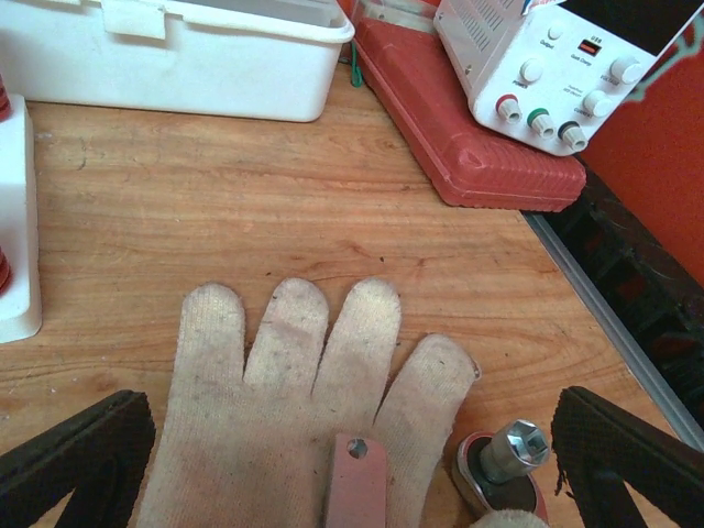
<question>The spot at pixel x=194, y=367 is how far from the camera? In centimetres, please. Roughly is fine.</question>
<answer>Roughly 17 centimetres.</answer>
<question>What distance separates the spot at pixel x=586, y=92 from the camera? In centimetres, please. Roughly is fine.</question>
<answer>Roughly 27 centimetres.</answer>
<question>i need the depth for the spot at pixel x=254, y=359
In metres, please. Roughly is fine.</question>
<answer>Roughly 0.18 metres.</answer>
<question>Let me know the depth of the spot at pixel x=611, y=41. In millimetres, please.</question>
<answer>Roughly 250 millimetres.</answer>
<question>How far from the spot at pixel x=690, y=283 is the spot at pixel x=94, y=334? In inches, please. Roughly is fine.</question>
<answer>Roughly 14 inches.</answer>
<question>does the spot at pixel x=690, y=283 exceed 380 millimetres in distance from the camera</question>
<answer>No.</answer>
